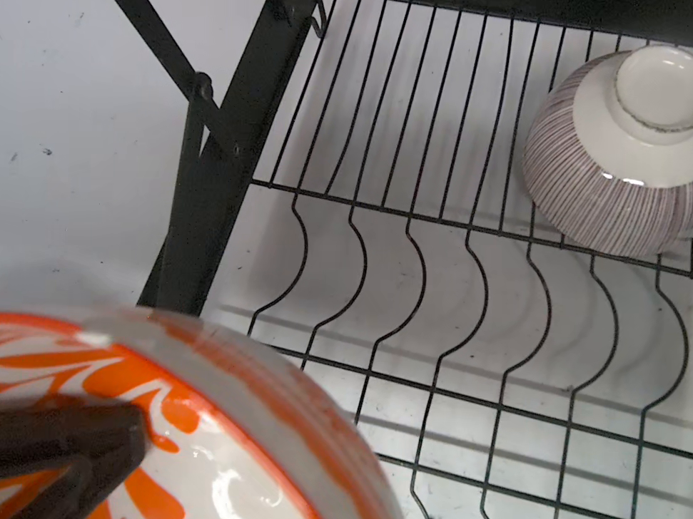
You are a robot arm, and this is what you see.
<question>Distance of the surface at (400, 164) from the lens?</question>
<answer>0.307 meters.</answer>
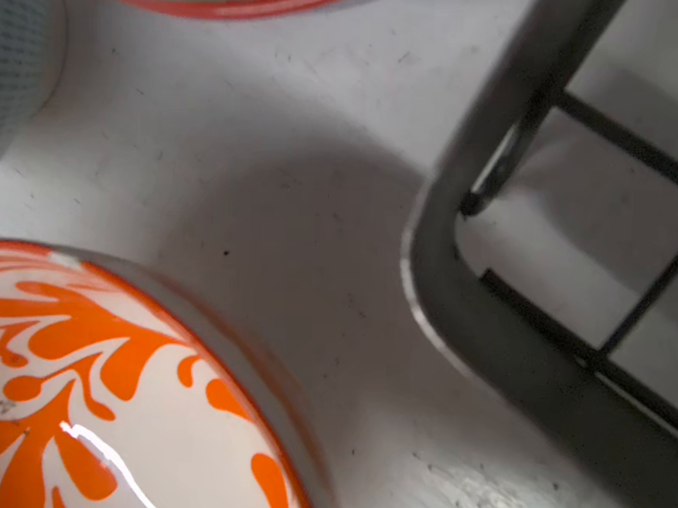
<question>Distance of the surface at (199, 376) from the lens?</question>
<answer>0.128 meters.</answer>
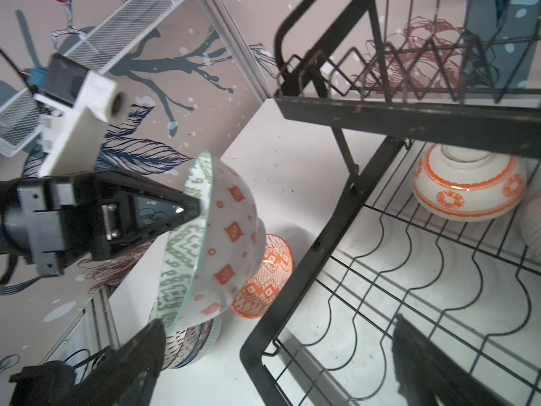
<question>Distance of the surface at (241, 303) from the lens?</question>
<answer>0.347 meters.</answer>
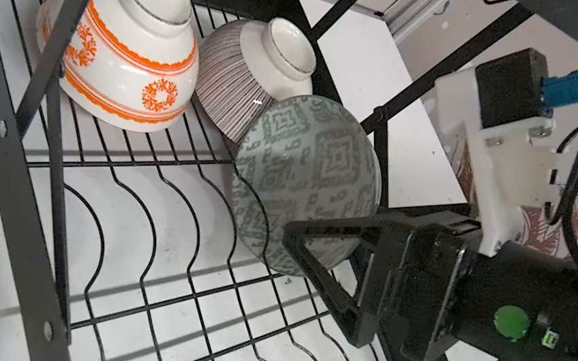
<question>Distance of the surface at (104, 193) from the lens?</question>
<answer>0.289 meters.</answer>
